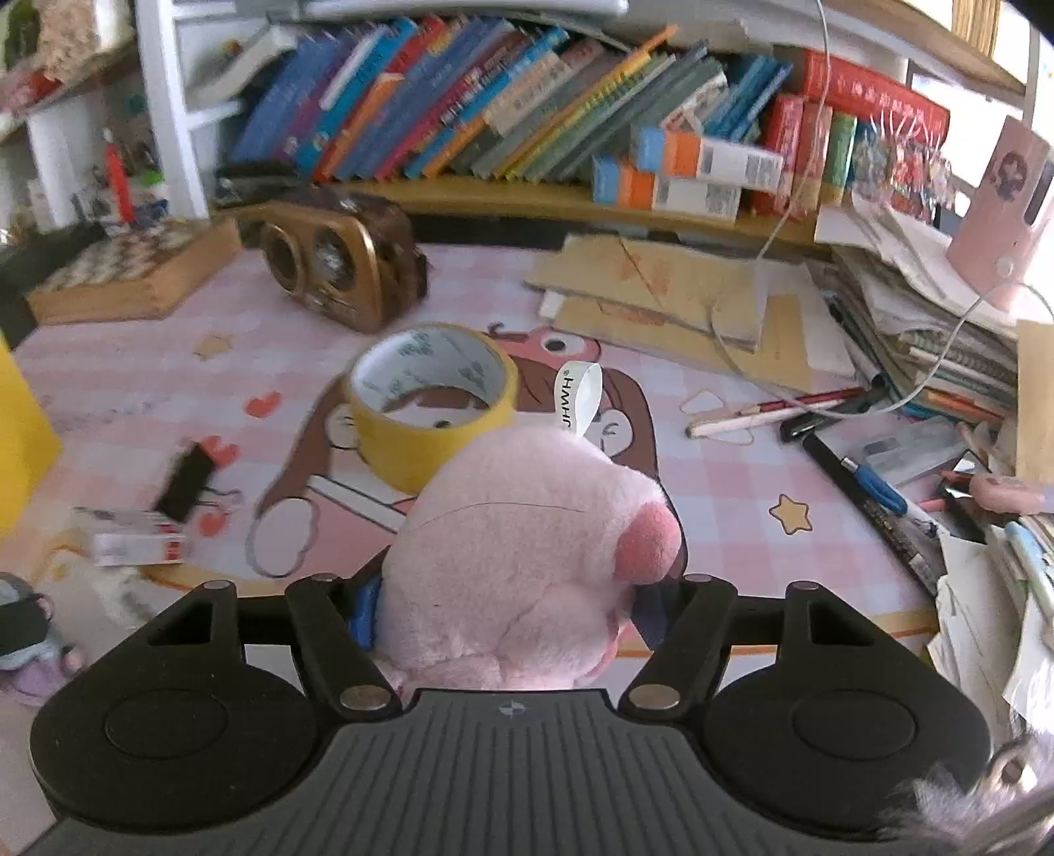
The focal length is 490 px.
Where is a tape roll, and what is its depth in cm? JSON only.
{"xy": [404, 447], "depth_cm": 21.6}
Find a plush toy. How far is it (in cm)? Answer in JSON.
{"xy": [514, 565], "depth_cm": 9.8}
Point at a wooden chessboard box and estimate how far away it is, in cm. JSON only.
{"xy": [140, 274], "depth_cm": 34.0}
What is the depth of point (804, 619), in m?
0.07
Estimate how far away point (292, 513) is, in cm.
22.2
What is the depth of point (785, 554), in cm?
20.5
